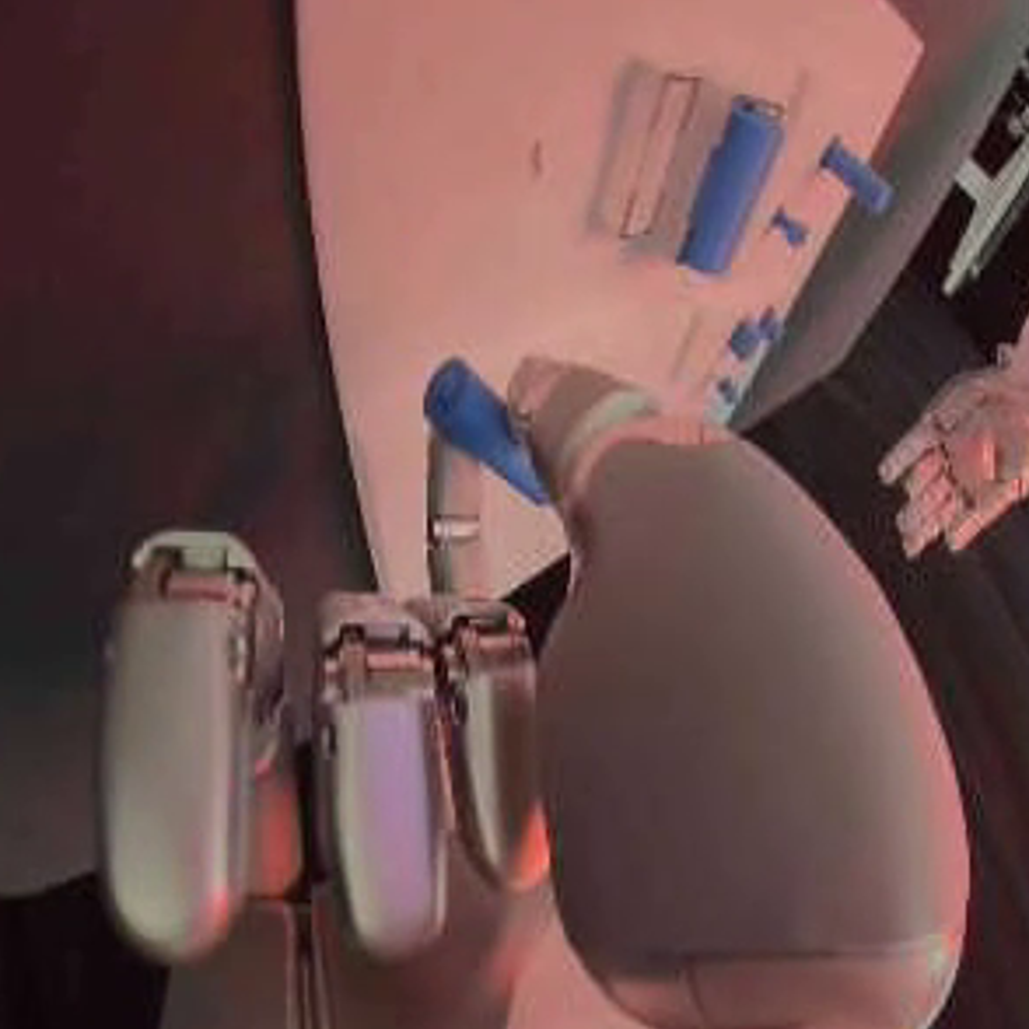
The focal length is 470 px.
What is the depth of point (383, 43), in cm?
8.5
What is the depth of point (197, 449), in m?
0.128
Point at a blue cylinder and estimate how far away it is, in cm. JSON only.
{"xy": [754, 138], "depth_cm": 14.7}
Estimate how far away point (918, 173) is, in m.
0.353
